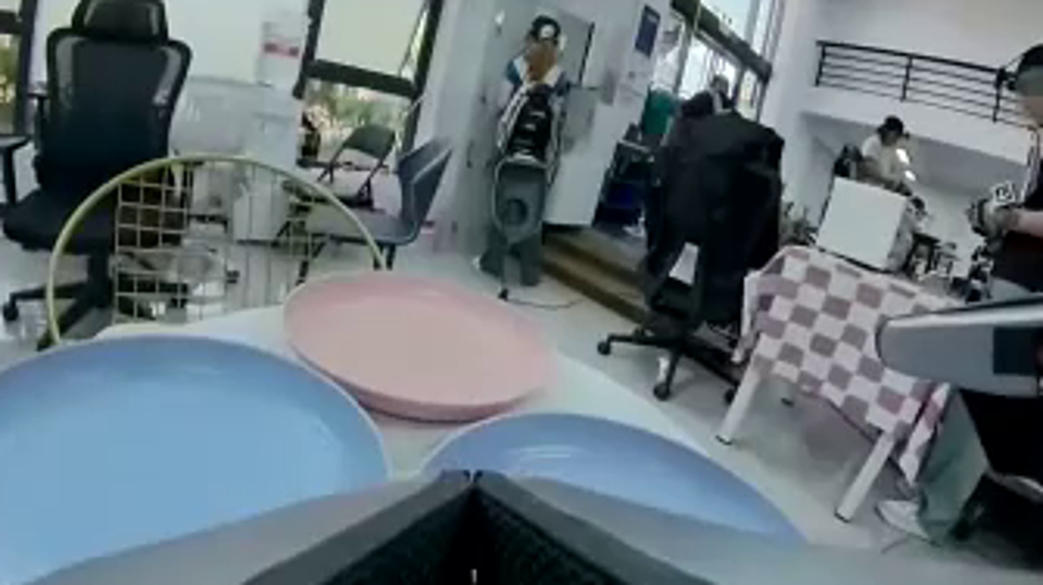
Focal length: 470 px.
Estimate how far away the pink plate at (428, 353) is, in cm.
41.6
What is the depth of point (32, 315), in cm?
127.4
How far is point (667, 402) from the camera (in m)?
1.765
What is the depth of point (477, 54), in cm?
285.8
